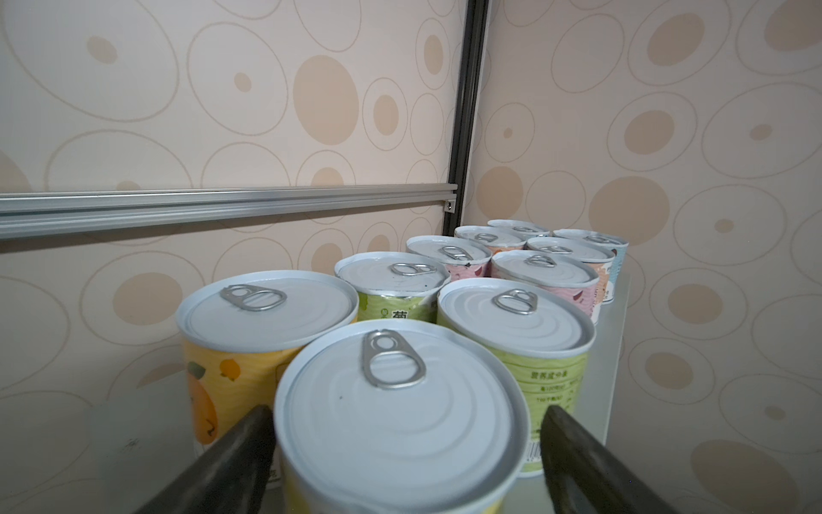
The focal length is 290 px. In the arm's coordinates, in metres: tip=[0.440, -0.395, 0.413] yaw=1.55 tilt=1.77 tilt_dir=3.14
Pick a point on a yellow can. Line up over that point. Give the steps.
Yellow can: pixel (400, 423)
Where the gripper would land: (405, 423)
Offset right in the image ≈ -0.002 m
Offset up in the image ≈ -0.013 m
Image right, in the arm's axes = (cos(yaw), sin(yaw)) = (cos(1.55), sin(1.55)) = (0.021, 1.000)
Image up, in the arm's axes = (-sin(yaw), cos(yaw)) = (-1.000, 0.021)
Move = offset right × image right + offset up × image up = -0.002 × (0.021, 1.000) + (-0.013) × (-1.000, 0.021) = (0.013, -0.002) m
New position = tip + move = (0.440, -0.395) + (0.013, -0.002) = (0.453, -0.397) m
Length of the move = √(0.013² + (-0.002)²) = 0.013 m
Already lined up (within 0.02 m)? 0.013 < 0.02, so yes
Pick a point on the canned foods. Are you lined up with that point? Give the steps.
Canned foods: pixel (512, 320)
Where the gripper would land: (405, 423)
Offset right in the image ≈ 0.052 m
Offset up in the image ≈ 0.050 m
Image right, in the arm's axes = (cos(yaw), sin(yaw)) = (cos(1.55), sin(1.55)) = (0.021, 1.000)
Image up, in the arm's axes = (-sin(yaw), cos(yaw)) = (-1.000, 0.021)
Move = offset right × image right + offset up × image up = 0.052 × (0.021, 1.000) + 0.050 × (-1.000, 0.021) = (-0.049, 0.053) m
New position = tip + move = (0.440, -0.395) + (-0.049, 0.053) = (0.391, -0.342) m
Length of the move = √((-0.049)² + 0.053²) = 0.072 m
Lined up (within 0.02 m)? 0.072 ≥ 0.02, so no
